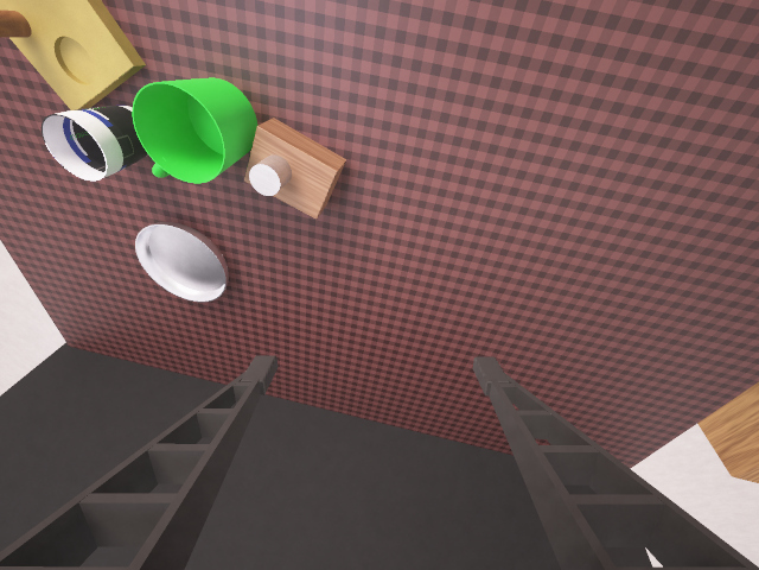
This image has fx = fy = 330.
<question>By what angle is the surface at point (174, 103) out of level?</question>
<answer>About 87°</answer>
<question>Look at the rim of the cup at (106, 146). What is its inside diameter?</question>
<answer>About 55 millimetres</answer>
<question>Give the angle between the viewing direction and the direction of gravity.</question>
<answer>About 38°</answer>
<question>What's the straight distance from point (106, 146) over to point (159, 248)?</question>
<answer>About 170 millimetres</answer>
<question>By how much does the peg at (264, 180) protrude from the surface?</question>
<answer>About 27 millimetres</answer>
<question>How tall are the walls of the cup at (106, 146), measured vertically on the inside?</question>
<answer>About 69 millimetres</answer>
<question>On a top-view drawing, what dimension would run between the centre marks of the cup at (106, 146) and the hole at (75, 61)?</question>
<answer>About 64 millimetres</answer>
